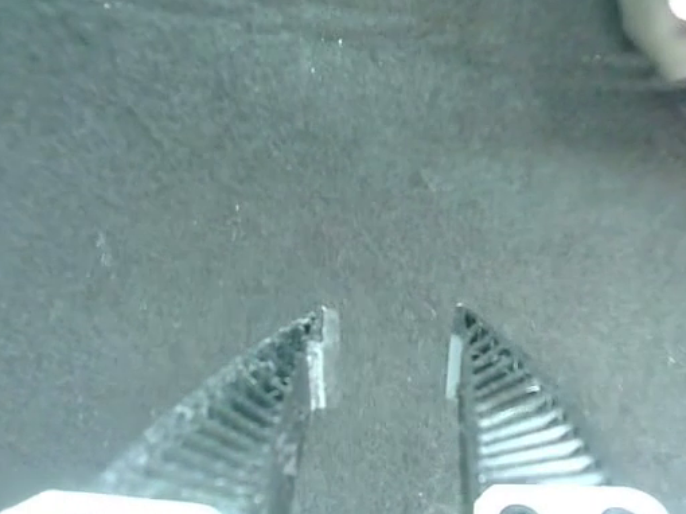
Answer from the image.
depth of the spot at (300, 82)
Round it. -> 17 centimetres
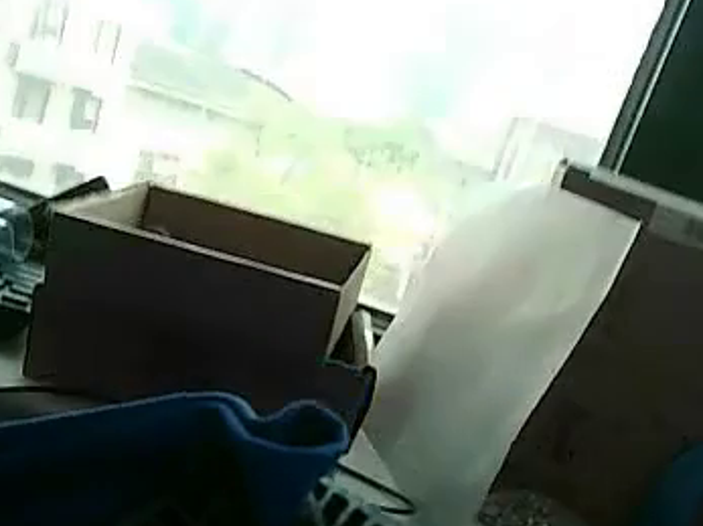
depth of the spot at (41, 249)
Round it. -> 61 centimetres
